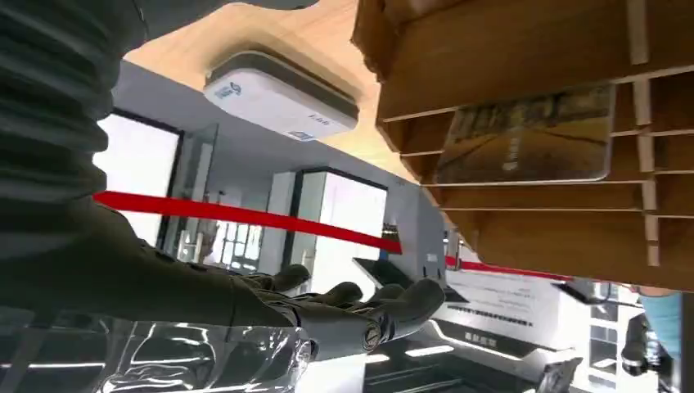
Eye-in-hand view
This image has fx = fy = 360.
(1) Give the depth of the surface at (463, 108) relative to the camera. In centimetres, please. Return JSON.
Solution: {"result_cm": 13.4}
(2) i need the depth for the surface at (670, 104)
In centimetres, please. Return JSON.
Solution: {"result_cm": 11.2}
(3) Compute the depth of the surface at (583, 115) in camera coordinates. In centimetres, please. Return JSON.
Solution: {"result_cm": 10.2}
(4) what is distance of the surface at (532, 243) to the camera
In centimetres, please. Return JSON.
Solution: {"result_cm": 22.8}
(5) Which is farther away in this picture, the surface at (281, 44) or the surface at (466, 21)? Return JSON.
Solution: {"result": "surface at (281, 44)"}
